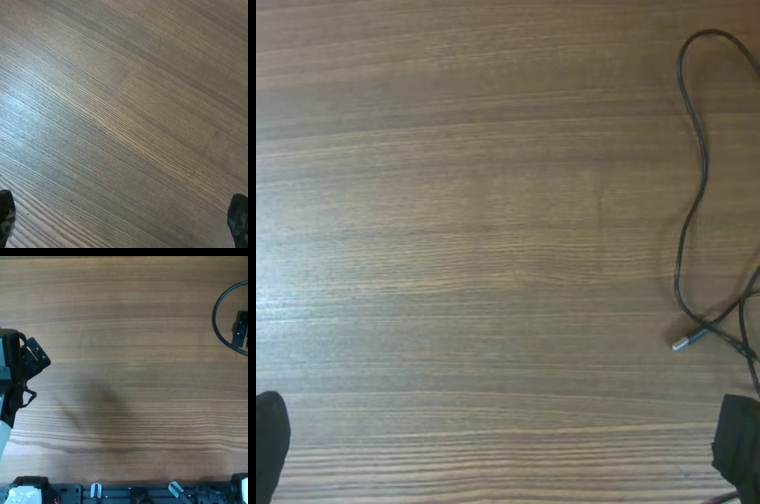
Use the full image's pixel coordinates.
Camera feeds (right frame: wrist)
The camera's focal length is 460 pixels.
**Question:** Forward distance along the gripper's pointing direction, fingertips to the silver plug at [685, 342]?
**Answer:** 9.4 in

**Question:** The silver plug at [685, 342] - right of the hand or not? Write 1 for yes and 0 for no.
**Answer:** 1

